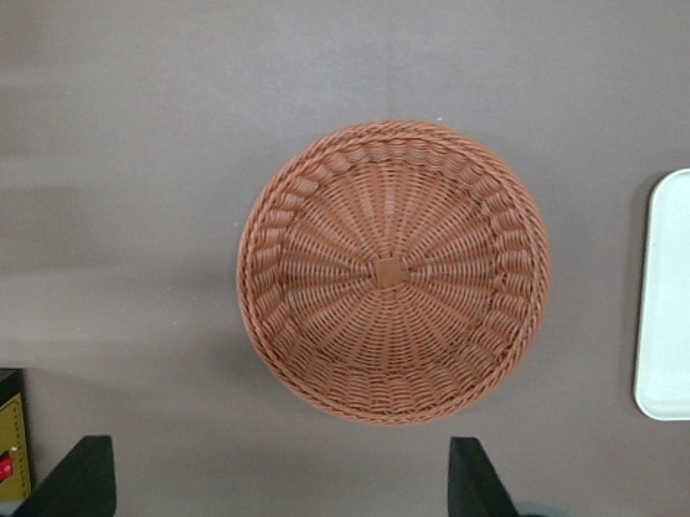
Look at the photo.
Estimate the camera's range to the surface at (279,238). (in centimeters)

~55.9 centimeters

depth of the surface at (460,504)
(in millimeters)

~135 millimeters

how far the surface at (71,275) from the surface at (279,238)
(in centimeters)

~22.8 centimeters

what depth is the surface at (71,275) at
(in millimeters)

~588 millimeters

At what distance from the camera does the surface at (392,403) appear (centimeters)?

~57.0 centimeters

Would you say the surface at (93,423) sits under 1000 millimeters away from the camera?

yes

